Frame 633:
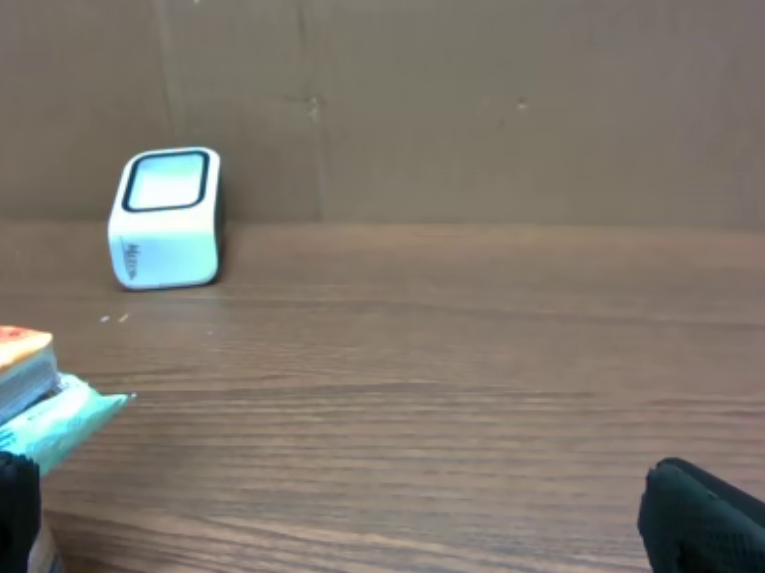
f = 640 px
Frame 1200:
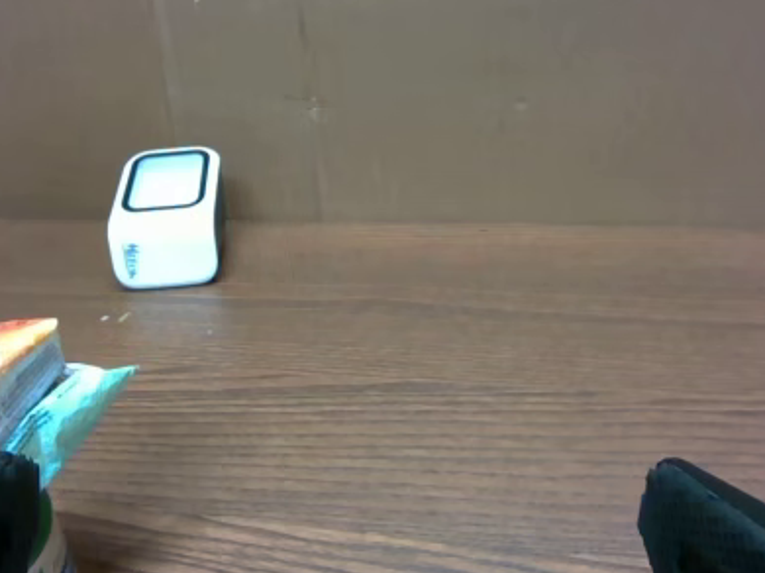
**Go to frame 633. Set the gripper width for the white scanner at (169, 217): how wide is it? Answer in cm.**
9.5 cm

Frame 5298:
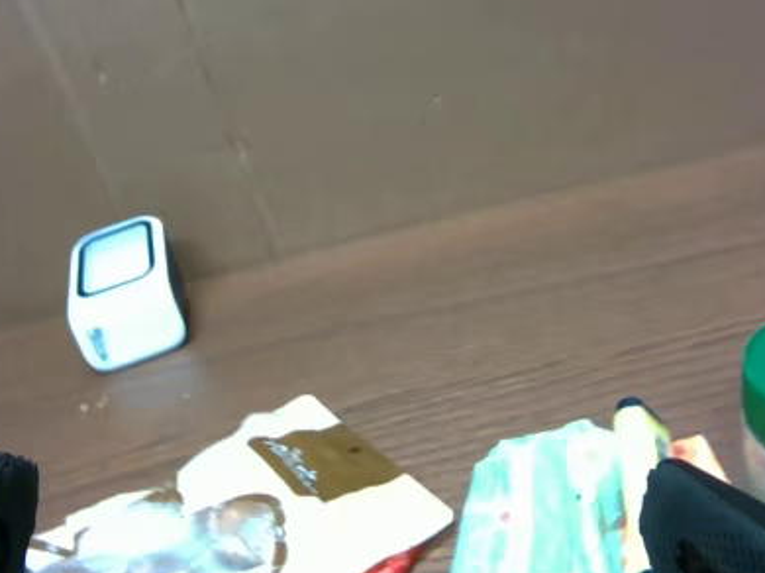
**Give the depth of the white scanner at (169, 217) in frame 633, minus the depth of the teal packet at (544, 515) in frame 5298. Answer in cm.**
27.4 cm

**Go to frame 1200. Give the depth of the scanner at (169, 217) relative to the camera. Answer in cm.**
53.3 cm

